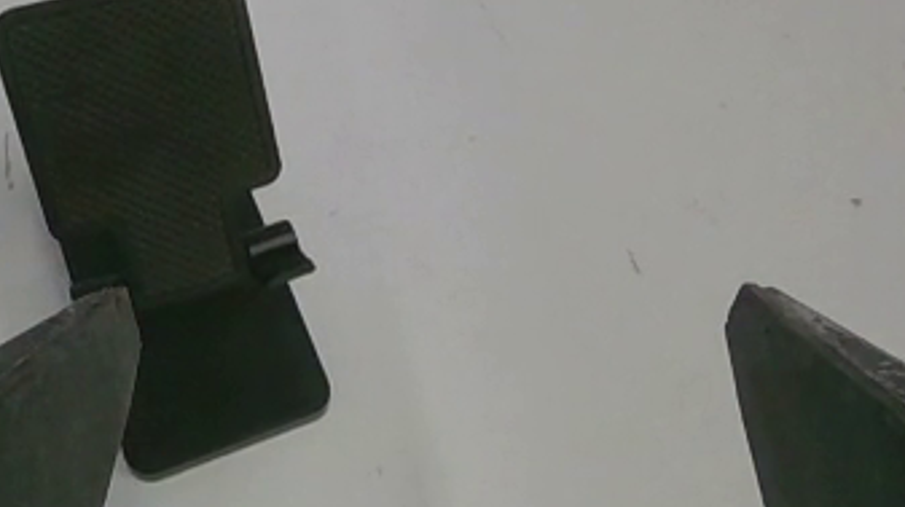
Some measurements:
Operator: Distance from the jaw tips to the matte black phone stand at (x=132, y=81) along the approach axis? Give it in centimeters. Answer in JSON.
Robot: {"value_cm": 12.3}
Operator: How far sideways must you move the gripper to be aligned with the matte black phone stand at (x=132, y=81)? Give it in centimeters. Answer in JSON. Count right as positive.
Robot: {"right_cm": -8.5}
